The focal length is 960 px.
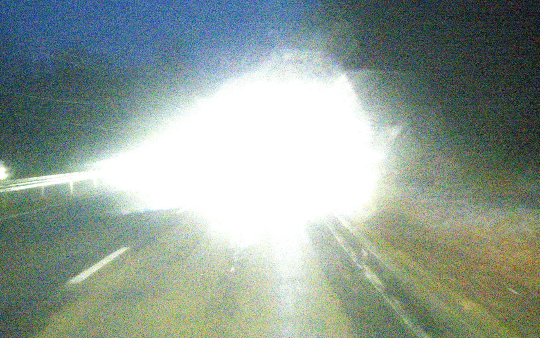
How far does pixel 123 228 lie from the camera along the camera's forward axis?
19130 mm

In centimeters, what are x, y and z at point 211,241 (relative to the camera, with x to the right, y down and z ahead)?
(-96, 126, 1614)

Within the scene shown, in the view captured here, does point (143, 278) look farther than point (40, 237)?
No

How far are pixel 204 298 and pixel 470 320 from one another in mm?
3102

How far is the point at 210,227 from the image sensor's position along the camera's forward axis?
1927 cm

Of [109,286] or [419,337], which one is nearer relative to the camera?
[419,337]

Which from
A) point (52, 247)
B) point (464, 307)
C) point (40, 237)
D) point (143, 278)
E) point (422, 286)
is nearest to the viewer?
point (464, 307)

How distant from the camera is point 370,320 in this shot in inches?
355

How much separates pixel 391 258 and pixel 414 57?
1065 inches

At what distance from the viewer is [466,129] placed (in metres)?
32.9

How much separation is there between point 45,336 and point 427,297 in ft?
13.2

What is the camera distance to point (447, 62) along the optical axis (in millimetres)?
35686

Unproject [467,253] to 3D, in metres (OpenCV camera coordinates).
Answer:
(2.71, 1.19, 13.14)

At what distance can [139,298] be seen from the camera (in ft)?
33.5

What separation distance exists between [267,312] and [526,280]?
286cm

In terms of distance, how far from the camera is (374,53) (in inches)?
1819

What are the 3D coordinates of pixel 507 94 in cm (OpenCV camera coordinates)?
(654, -192, 2636)

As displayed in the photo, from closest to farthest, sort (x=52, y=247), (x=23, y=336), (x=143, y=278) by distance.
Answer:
(x=23, y=336), (x=143, y=278), (x=52, y=247)

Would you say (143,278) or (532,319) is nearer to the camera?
(532,319)

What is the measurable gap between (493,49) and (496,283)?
66.1ft

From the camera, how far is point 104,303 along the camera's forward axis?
9.75m

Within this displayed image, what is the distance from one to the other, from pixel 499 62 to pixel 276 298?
823 inches

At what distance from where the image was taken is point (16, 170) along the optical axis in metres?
24.5
